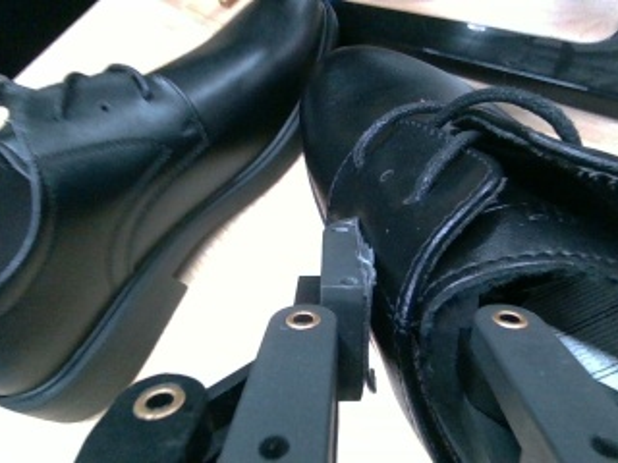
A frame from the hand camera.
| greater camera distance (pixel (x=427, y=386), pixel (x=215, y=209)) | pixel (x=215, y=209) |
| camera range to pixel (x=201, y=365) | 8.4 in |
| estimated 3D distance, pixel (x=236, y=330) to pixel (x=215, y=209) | 2.6 in |
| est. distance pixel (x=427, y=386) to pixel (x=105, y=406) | 7.8 in |
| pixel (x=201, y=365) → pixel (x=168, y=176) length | 3.7 in |
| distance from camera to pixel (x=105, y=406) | 8.7 in |
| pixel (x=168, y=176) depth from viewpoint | 7.9 in |
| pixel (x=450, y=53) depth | 8.8 in |
